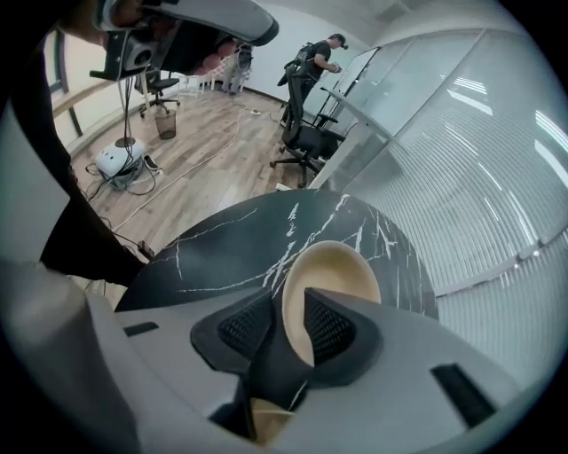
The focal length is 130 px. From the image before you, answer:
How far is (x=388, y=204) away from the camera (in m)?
0.757

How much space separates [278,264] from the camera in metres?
0.147

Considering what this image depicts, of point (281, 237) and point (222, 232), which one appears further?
point (281, 237)

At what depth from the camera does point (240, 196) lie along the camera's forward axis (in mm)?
1033

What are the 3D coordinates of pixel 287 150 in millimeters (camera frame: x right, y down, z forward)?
(13, -876, 1485)

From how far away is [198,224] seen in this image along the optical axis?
131 mm

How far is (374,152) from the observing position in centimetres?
101.2

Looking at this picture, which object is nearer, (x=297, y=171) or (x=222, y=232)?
(x=222, y=232)

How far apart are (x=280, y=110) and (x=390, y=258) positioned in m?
3.690

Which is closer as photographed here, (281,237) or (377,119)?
(281,237)

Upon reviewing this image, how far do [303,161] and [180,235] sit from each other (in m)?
1.430

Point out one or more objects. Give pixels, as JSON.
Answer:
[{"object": "tan bowl", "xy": [336, 267]}]

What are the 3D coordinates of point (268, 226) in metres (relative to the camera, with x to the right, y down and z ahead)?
(-0.023, 0.005, 0.165)

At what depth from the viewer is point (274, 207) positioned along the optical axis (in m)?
0.184

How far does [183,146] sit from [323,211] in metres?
1.574

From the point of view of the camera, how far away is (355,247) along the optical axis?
8.38 inches

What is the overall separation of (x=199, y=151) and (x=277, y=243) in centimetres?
146.7

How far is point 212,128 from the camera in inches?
53.59
